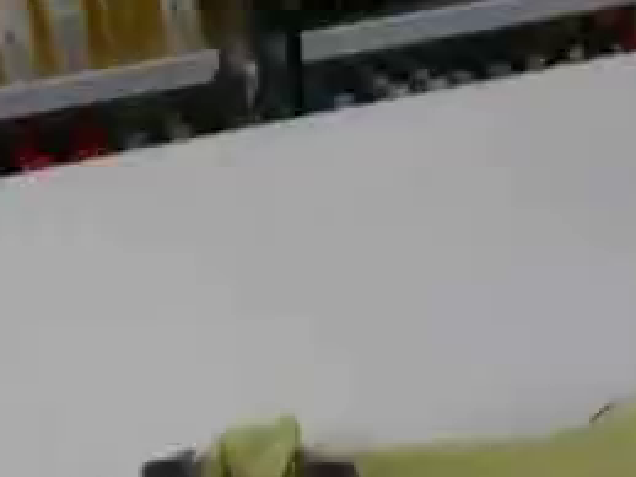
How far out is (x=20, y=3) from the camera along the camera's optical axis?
3.185ft

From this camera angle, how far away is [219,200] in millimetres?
496

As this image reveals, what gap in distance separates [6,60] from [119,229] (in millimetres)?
627

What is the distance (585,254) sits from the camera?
42.1 cm

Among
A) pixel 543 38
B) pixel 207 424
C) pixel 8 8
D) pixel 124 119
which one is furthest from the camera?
pixel 543 38

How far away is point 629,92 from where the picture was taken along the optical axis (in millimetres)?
639

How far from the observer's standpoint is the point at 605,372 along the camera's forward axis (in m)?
0.334

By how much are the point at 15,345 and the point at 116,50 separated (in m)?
0.752

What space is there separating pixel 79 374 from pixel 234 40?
0.748 meters

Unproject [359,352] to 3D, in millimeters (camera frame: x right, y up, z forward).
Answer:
(16, -49, 349)

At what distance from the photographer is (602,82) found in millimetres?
660

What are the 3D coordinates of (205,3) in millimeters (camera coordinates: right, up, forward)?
(-150, 304, 1057)

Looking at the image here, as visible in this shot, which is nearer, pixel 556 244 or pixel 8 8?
pixel 556 244

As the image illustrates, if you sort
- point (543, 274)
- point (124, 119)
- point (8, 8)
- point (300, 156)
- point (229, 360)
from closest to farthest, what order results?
1. point (229, 360)
2. point (543, 274)
3. point (300, 156)
4. point (8, 8)
5. point (124, 119)

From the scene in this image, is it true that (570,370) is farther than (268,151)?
No

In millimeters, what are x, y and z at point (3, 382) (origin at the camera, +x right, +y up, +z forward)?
(-136, -62, 334)

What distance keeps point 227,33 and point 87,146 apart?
0.258 metres

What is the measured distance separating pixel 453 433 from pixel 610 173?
26.2cm

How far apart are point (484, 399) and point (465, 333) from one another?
46mm

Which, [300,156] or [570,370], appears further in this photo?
[300,156]

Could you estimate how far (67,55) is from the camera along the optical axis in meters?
1.012

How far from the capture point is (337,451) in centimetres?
29.4

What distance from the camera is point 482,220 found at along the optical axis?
45.9cm
